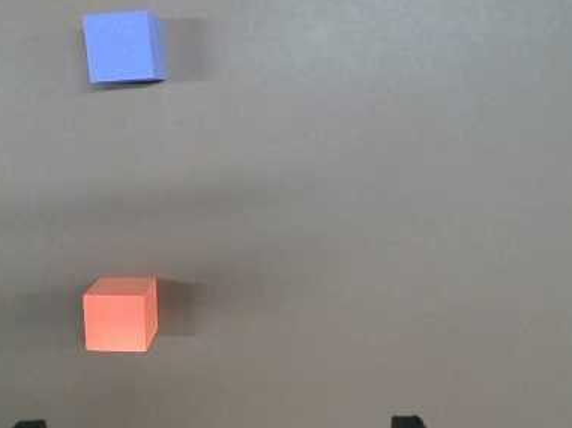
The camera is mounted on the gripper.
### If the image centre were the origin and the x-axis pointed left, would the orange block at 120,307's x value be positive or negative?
Positive

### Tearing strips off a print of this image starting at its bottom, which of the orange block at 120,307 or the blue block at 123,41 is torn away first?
The orange block

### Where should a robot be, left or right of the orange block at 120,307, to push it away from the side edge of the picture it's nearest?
Left

